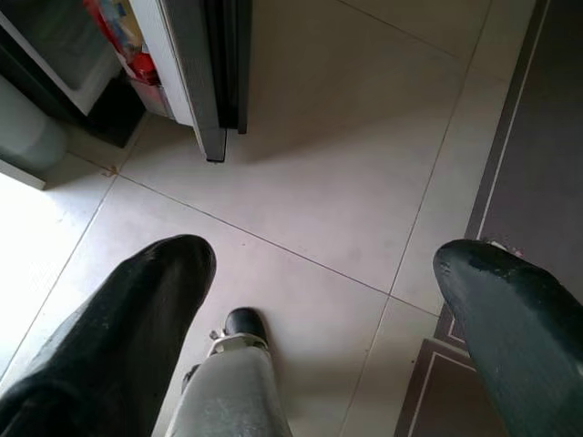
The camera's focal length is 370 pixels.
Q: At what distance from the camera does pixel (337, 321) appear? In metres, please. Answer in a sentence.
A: Measured from the camera, pixel (337, 321) is 0.68 metres away.
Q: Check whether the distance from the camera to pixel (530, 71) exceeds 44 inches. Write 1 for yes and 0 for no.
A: 0
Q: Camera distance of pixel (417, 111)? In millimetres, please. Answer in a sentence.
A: Pixel (417, 111) lies at roughly 806 millimetres from the camera.
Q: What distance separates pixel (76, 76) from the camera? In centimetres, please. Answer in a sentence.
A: Pixel (76, 76) sits 59 centimetres from the camera.
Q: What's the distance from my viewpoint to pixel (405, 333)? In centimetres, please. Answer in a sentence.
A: Measured from the camera, pixel (405, 333) is 70 centimetres away.
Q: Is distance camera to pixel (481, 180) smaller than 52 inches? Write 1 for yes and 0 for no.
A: 1
